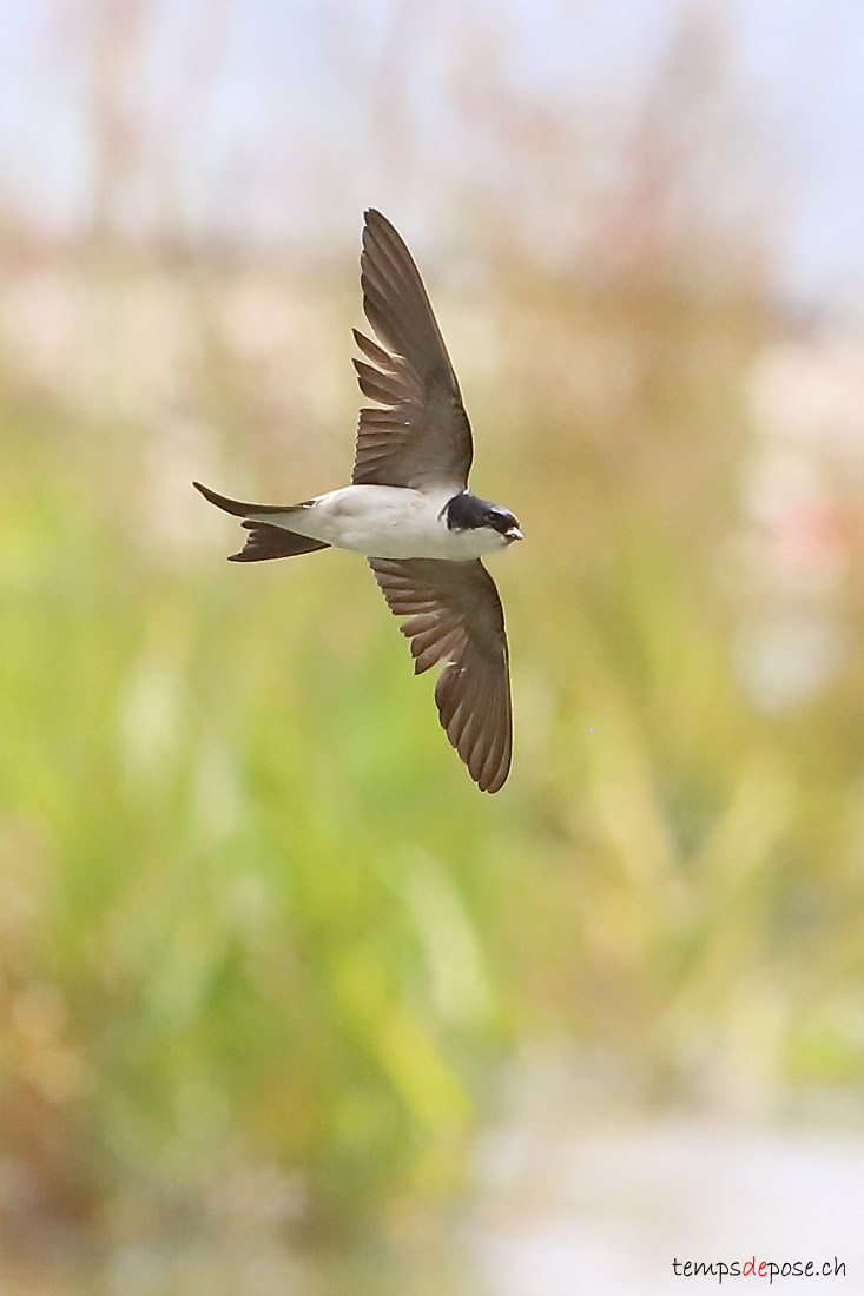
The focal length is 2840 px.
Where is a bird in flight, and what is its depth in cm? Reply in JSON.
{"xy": [411, 509], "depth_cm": 126.1}
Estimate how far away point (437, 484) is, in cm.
129.5
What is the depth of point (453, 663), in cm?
136.7
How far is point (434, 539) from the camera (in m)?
1.246
